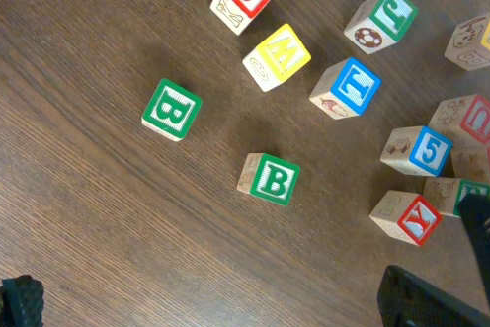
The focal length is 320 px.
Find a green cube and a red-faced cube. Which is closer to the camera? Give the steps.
Green cube: pixel (175, 104), depth ≈ 20.7 cm
Red-faced cube: pixel (405, 215), depth ≈ 24.2 cm
Depths: 20.7 < 24.2
Closer to the camera: green cube
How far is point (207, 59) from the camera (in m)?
0.239
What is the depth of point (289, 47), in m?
0.217
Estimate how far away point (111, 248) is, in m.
0.235
